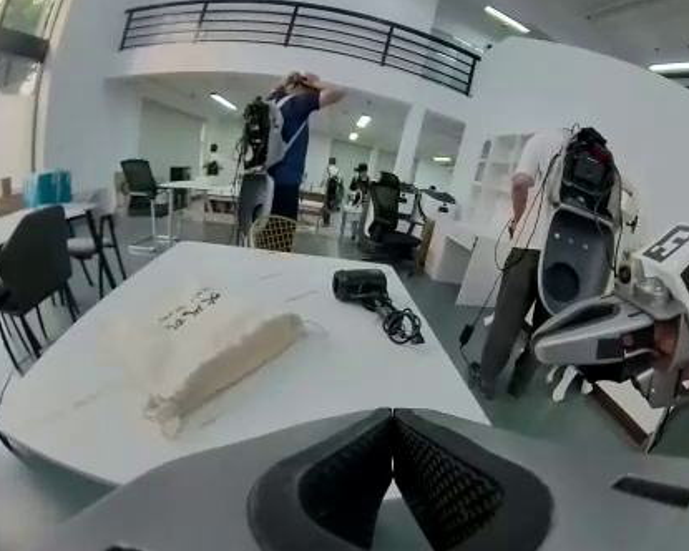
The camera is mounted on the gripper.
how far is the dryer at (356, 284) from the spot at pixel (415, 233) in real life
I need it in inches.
121.3 in

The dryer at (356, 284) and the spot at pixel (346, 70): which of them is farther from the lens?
the spot at pixel (346, 70)

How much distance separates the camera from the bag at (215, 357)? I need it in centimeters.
30.8 cm

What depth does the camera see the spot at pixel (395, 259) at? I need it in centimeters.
337.6 cm

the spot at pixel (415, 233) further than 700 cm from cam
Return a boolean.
false

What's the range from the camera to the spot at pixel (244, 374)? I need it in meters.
0.341 m

